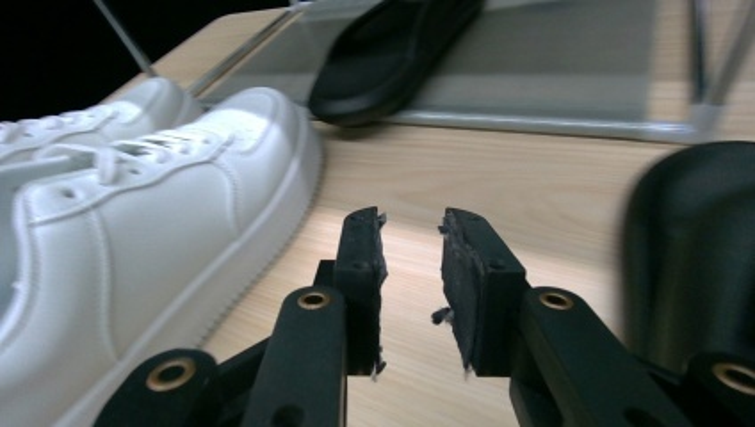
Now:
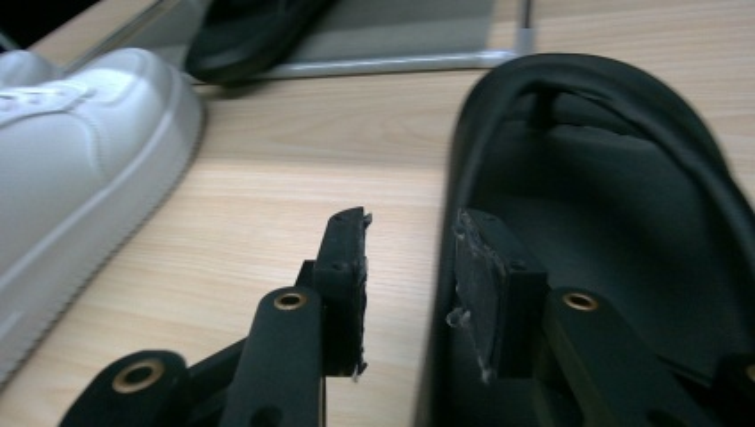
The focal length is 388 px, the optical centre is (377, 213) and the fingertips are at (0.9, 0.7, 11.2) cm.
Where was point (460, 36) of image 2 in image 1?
[613, 98]
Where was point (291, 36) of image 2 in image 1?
[416, 79]
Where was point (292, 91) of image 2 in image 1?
[417, 140]
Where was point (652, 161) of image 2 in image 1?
out of view
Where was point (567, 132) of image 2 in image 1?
out of view
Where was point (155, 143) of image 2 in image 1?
[283, 193]
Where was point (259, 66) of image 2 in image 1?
[383, 112]
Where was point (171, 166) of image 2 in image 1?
[294, 215]
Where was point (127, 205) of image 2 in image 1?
[253, 257]
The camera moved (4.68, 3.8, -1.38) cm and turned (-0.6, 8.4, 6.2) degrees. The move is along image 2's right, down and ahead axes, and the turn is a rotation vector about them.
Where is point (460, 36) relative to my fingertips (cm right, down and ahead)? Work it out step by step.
Match in image 1: (613, 98)
Lens distortion: small
With the camera's turn undone = (613, 98) rotated by (0.6, -8.4, -6.2) degrees = (529, 82)
Shift in x = 529 - 460 = 69 px
Pixels from centre = 529 - 377 = 152 px
Depth = (focal length * move right - pixels from centre * move ahead) / shift = (388 * 4.68 - 152 * (-1.38)) / 69 = (1815.84 - (-209.76)) / 69 = 2025.6 / 69 = 29.4 cm
Right of the camera = (x - centre x) * depth / focal length = (460 - 377) * 29.4 / 388 = 6.3 cm
Down from the camera = (y - centre y) * depth / focal length = (36 - 213) * 29.4 / 388 = -13.4 cm
From the fingertips = (right, down, depth) - fingertips = (6.3, -13.4, 29.4) - (0.9, 0.7, 11.2) = (5.4, -14.1, 18.2) cm
Would closing now pinch that exact spot? no
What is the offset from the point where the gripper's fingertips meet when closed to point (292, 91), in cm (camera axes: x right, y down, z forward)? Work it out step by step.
Match in image 1: (417, 140)
Lens distortion: small
With the camera's turn undone = (417, 140) rotated by (0.6, -8.4, -6.2) degrees = (352, 135)
Shift in x = 352 - 292 = 60 px
Pixels from centre = 352 - 377 = -25 px
Depth = (focal length * move right - pixels from centre * move ahead) / shift = (388 * 4.68 - (-25) * (-1.38)) / 60 = (1815.84 - 34.5) / 60 = 1781.34 / 60 = 29.7 cm
Right of the camera = (x - centre x) * depth / focal length = (292 - 377) * 29.7 / 388 = -6.5 cm
Down from the camera = (y - centre y) * depth / focal length = (91 - 213) * 29.7 / 388 = -9.3 cm
From the fingertips = (right, down, depth) - fingertips = (-6.5, -9.3, 29.7) - (0.9, 0.7, 11.2) = (-7.4, -10.0, 18.5) cm
Would closing now pinch that exact spot? no
